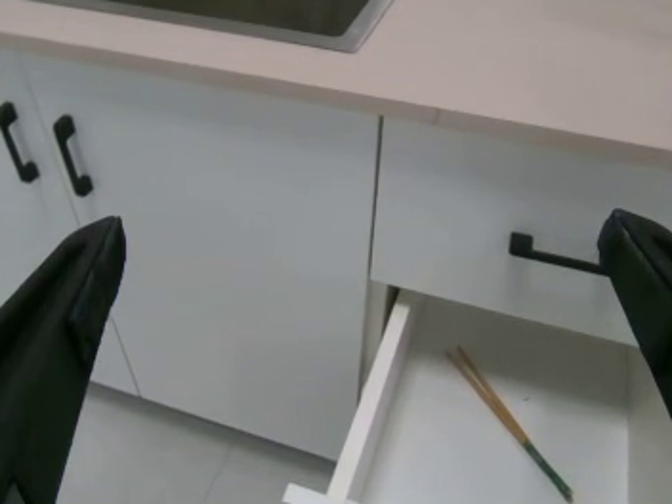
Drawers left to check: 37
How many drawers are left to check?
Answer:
There are 37 drawers left to check.
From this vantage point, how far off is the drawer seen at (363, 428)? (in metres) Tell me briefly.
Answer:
Approximately 0.609 m.
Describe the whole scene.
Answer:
White kitchen cabinets with black handles sit under a pale worktop that has a metal sink set into it. At the lower right, a drawer is pulled open with a pair of thin brown sticks with green ends inside. Two dark gripper fingers reach in from the left and right edges.
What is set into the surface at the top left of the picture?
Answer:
A metal sink
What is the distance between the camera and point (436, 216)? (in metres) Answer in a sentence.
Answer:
I'd say 0.607 m.
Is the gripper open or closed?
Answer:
Open
